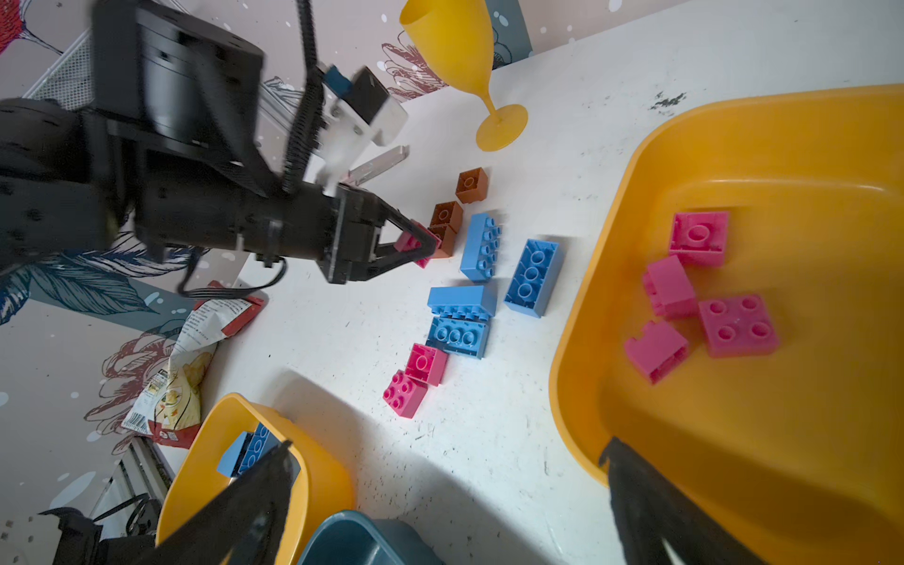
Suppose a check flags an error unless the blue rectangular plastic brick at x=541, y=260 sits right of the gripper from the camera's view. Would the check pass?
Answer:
Yes
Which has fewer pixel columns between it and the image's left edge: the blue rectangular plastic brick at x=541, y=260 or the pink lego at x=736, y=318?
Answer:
The blue rectangular plastic brick
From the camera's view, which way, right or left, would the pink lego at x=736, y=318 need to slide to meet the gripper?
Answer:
Left
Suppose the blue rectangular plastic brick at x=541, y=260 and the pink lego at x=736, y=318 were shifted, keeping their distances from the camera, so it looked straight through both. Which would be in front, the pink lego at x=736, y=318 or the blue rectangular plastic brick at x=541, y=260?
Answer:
The pink lego
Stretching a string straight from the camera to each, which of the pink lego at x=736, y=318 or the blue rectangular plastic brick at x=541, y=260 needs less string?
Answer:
The pink lego
